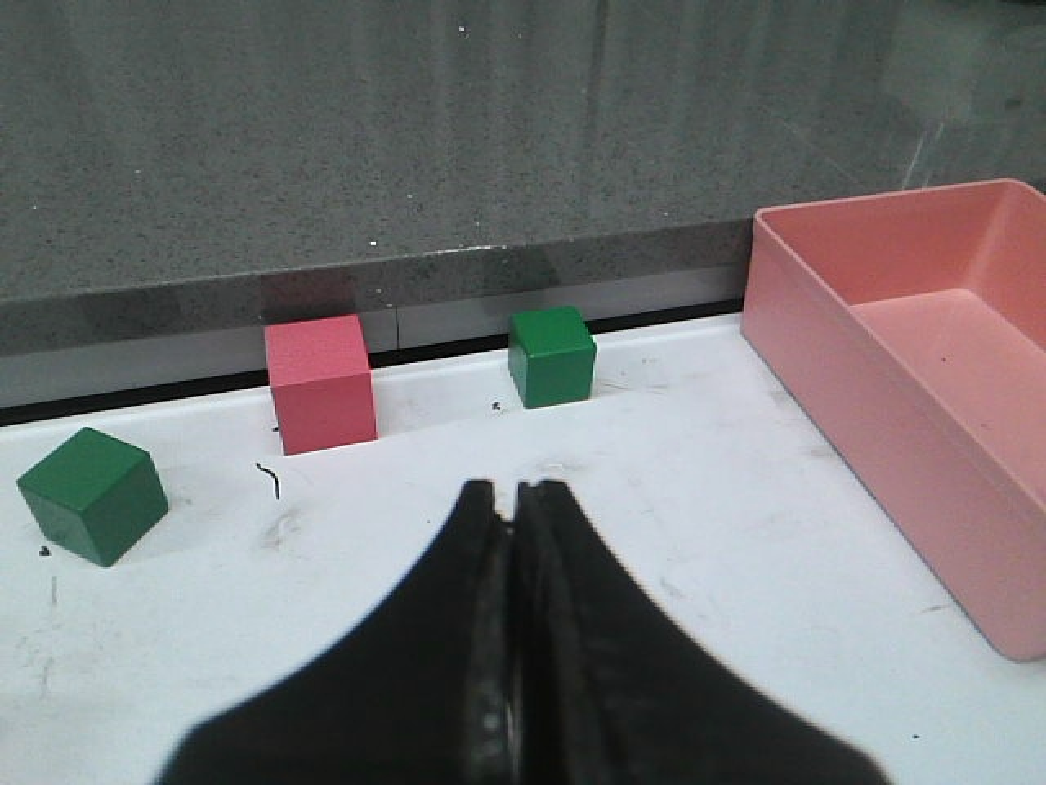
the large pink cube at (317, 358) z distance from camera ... 0.49 meters
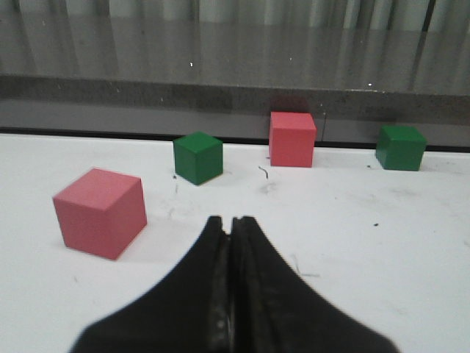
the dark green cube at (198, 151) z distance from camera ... 0.45 meters
